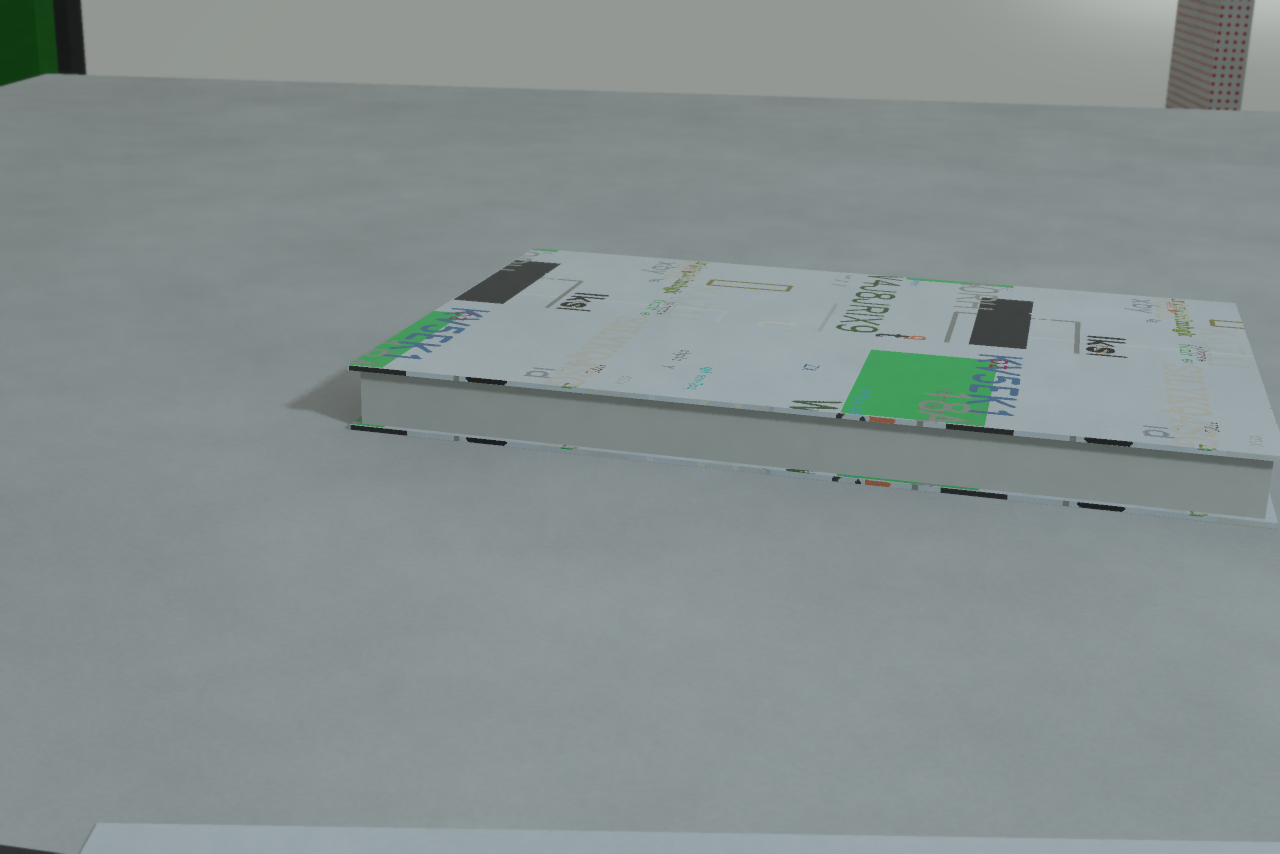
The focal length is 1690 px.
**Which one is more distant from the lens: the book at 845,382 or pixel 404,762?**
the book at 845,382

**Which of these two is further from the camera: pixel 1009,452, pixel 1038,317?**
pixel 1038,317

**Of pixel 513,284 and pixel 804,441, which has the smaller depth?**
pixel 804,441

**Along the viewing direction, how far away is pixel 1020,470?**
29.9 cm

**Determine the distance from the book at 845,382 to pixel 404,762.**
14.3 cm

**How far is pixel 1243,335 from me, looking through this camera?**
36.4 cm

